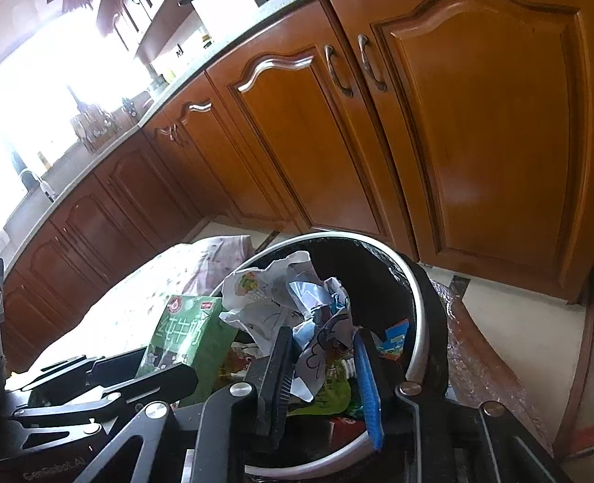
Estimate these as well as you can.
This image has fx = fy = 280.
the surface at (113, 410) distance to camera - 9cm.
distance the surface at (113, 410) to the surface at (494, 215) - 61cm.
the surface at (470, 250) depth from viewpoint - 56cm.
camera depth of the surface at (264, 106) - 66cm.
